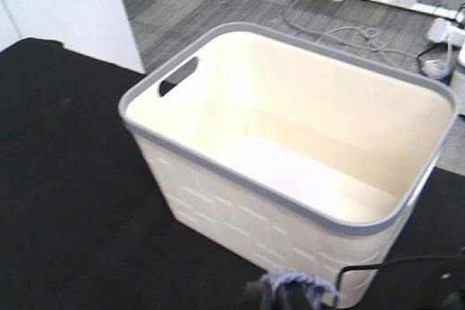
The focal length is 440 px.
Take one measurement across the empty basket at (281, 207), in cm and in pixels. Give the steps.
True size ~ 31.1 cm
Edge pixels: (242, 256), (309, 42)
Size in the image = sqrt((309 - 242)**2 + (256 - 42)**2) = 224 px
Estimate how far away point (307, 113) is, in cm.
68.8
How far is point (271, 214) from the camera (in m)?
0.484
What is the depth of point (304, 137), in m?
0.726
